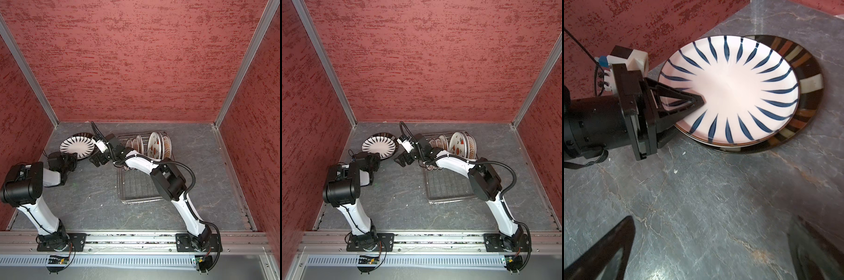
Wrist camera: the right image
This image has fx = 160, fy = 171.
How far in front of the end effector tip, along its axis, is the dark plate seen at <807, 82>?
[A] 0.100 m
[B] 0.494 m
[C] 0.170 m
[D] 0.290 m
[C] 0.170 m
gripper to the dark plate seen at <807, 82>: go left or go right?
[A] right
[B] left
[A] right
